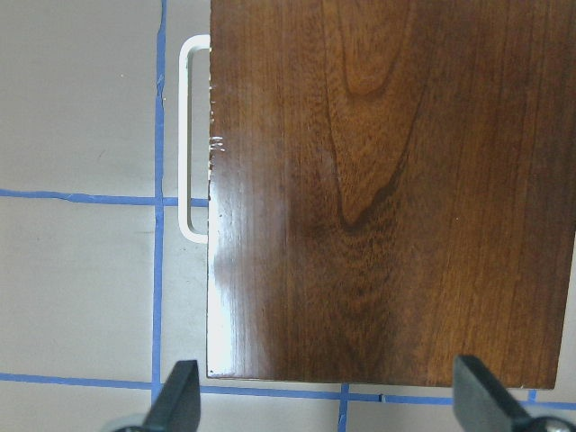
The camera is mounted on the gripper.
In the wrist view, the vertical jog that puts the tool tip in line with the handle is 6.9 inches up.
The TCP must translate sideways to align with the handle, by 3.4 inches left.
